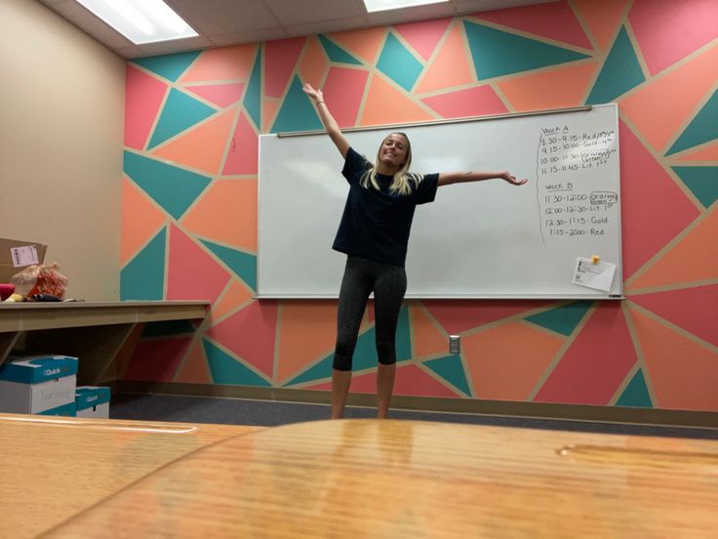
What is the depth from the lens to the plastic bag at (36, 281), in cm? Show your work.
Edges: (11, 280), (67, 281)
Real size across the view ≈ 26.6 cm
Size in the image = √((67 − 11)² + (281 − 280)²) = 56 px
Focal length ≈ 440 px
Distance from the camera = focal length × real size ÷ size in the image = 440 × 26.6 ÷ 56 = 209.0 cm
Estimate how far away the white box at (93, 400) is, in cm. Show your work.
Edges: (75, 402), (109, 402)
Real size across the view ≈ 16.2 cm
Size in the image = 109 − 75 = 34 px
Distance from the camera = focal length × real size ÷ size in the image = 440 × 16.2 ÷ 34 = 209.6 cm
